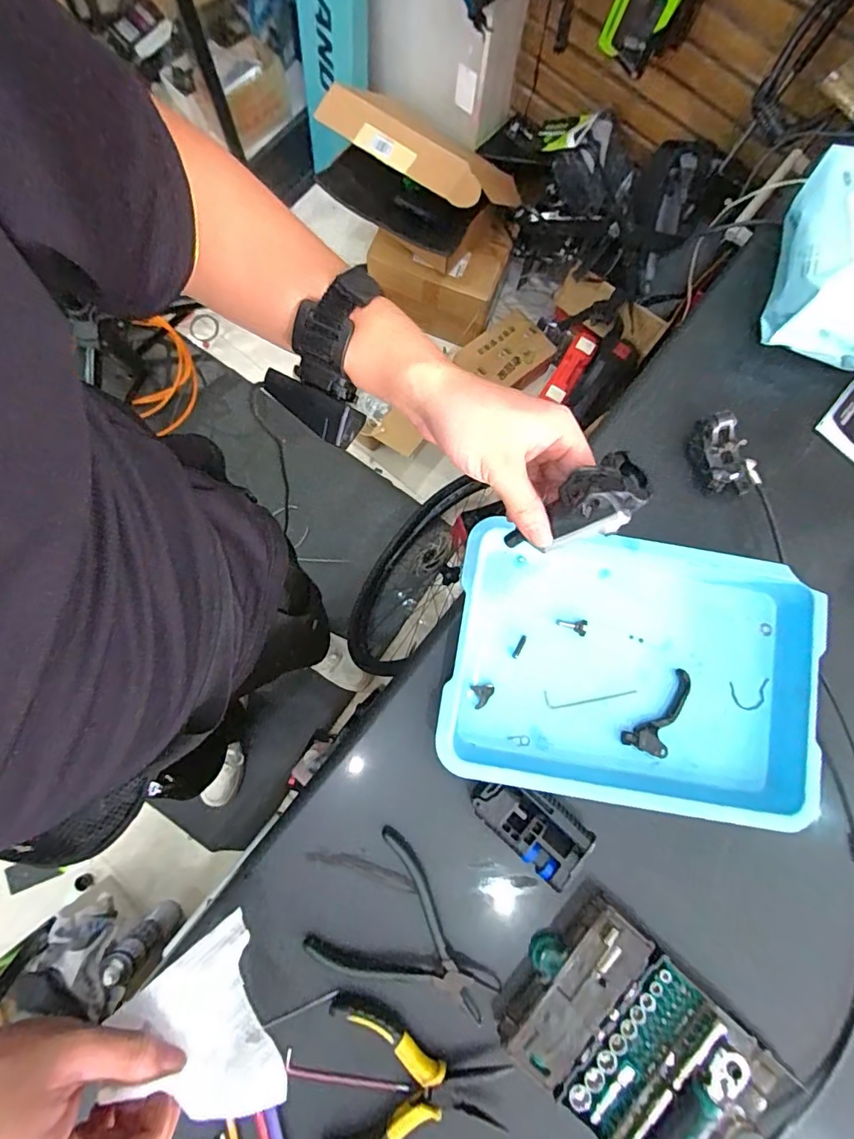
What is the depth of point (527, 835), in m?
0.415
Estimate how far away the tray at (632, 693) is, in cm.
44.7
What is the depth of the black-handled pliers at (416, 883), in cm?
41.6
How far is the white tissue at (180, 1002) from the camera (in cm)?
33.3
